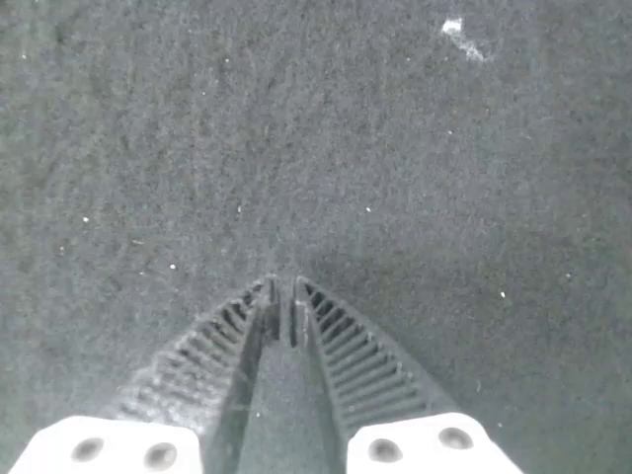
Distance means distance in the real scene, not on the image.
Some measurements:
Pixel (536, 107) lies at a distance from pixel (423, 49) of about 1.4 inches.
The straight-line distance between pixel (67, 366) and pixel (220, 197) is 2.7 inches.
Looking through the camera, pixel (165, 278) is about 5.3 inches away.
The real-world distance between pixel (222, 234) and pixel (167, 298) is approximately 1.0 inches.
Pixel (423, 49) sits 5.2 inches from the camera.
